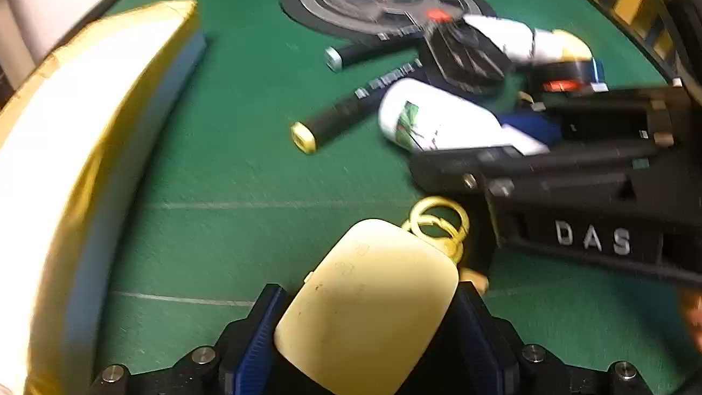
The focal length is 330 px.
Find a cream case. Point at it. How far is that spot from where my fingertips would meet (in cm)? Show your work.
Where the fingertips would meet: at (368, 290), depth ≈ 13.1 cm
Cream case: at (367, 311), depth ≈ 10.0 cm
Forward = object depth − fingertip depth = 10.0 − 13.1 = -3.1 cm
Right of the fingertips ≈ 0.0 cm
Down from the fingertips ≈ -0.1 cm
Distance = √(forward² + right² + down²) = √((-3.1)² + 0.0² + (-0.1)²) = 3.1 cm
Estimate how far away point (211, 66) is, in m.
0.201
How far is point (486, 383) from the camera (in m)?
0.073
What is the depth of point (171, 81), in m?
0.167
